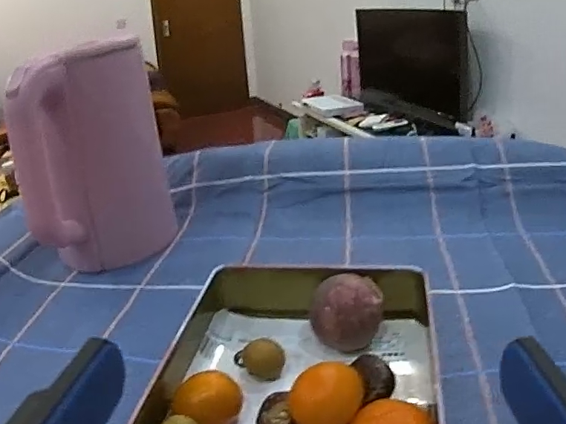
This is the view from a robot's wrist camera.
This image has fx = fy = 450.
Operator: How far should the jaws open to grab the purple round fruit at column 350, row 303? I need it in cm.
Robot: Approximately 4.6 cm
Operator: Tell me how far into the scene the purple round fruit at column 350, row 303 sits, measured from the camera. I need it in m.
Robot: Approximately 0.280 m
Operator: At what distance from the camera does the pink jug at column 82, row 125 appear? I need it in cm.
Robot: Approximately 35.9 cm
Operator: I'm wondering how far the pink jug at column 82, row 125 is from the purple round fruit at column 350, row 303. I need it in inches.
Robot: Approximately 10.8 in
